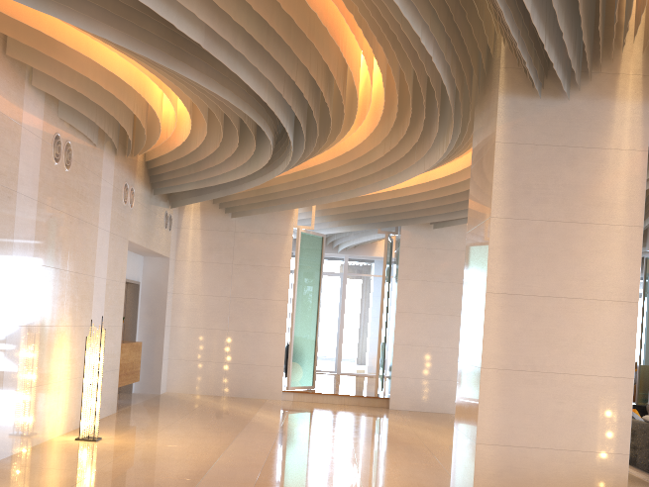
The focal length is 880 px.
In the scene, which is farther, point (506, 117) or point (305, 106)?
point (305, 106)

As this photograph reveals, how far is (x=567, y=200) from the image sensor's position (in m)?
7.37

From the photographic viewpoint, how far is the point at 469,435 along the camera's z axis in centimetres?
754

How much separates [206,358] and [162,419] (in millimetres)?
4549

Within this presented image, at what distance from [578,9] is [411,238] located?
10.2 meters

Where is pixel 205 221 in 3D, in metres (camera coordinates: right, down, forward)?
(-2.34, -0.43, 17.31)

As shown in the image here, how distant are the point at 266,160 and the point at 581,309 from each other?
5.08 metres

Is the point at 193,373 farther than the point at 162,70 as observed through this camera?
Yes

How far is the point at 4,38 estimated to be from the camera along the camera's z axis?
7.98 m

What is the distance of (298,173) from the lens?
46.7 feet

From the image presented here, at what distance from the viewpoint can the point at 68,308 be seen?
33.8 ft

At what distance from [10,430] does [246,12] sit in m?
4.76

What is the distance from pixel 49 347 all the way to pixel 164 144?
4.55 metres

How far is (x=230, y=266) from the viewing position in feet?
56.5

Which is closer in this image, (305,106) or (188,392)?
(305,106)

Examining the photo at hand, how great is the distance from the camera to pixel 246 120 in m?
9.35

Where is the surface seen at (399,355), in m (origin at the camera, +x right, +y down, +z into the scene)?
(1.44, 2.16, 16.77)

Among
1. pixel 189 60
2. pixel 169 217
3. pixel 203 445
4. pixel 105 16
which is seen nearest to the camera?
pixel 105 16

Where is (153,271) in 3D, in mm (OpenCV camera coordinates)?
(-3264, 539, 16627)

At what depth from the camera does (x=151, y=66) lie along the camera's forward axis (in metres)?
8.39

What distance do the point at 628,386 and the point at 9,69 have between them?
613 cm

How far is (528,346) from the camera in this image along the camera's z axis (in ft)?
23.8

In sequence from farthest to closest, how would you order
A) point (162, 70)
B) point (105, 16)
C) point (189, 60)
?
point (162, 70), point (189, 60), point (105, 16)
